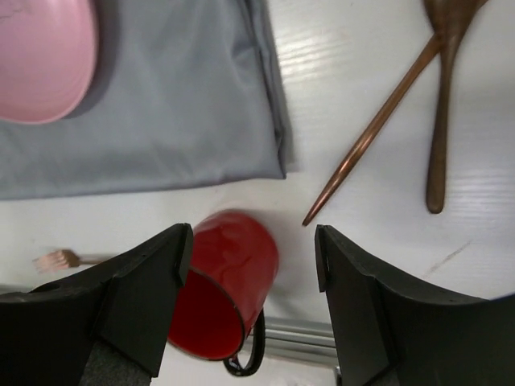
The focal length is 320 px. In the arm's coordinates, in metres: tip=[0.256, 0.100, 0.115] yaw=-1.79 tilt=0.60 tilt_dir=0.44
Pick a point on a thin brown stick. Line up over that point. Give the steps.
Thin brown stick: pixel (374, 129)
Spot straight below the gripper: (310, 167)
Error right in the picture ≈ 0.042 m
Error up in the picture ≈ 0.033 m
Picture right, in the arm's axes = (cos(yaw), sin(yaw)) = (cos(-1.79), sin(-1.79)) = (-0.217, -0.976)
Picture up, in the arm's axes = (-sin(yaw), cos(yaw)) = (0.976, -0.217)
Move = error right × picture right + error up × picture up = 0.042 × (-0.217, -0.976) + 0.033 × (0.976, -0.217) = (0.023, -0.048) m
Target = tip + move = (0.256, 0.100) + (0.023, -0.048) = (0.279, 0.052) m
Length of the move = √(0.023² + (-0.048)²) = 0.053 m
Already lined up (within 0.02 m)? 0.053 ≥ 0.02, so no
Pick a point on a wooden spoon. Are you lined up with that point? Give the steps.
Wooden spoon: pixel (442, 104)
Spot straight below the gripper: (310, 167)
Error right in the picture ≈ 0.078 m
Error up in the picture ≈ 0.050 m
Picture right, in the arm's axes = (cos(yaw), sin(yaw)) = (cos(-1.79), sin(-1.79)) = (-0.217, -0.976)
Picture up, in the arm's axes = (-sin(yaw), cos(yaw)) = (0.976, -0.217)
Move = error right × picture right + error up × picture up = 0.078 × (-0.217, -0.976) + 0.050 × (0.976, -0.217) = (0.032, -0.087) m
Target = tip + move = (0.256, 0.100) + (0.032, -0.087) = (0.288, 0.013) m
Length of the move = √(0.032² + (-0.087)²) = 0.093 m
Lined up (within 0.02 m)? 0.093 ≥ 0.02, so no
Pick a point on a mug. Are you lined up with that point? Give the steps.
Mug: pixel (221, 281)
Spot straight below the gripper: (310, 167)
Error right in the picture ≈ -0.033 m
Error up in the picture ≈ -0.057 m
Picture right, in the arm's axes = (cos(yaw), sin(yaw)) = (cos(-1.79), sin(-1.79)) = (-0.217, -0.976)
Picture up, in the arm's axes = (-sin(yaw), cos(yaw)) = (0.976, -0.217)
Move = error right × picture right + error up × picture up = -0.033 × (-0.217, -0.976) + (-0.057) × (0.976, -0.217) = (-0.048, 0.045) m
Target = tip + move = (0.256, 0.100) + (-0.048, 0.045) = (0.208, 0.145) m
Length of the move = √((-0.048)² + 0.045²) = 0.066 m
Lined up (within 0.02 m)? 0.066 ≥ 0.02, so no
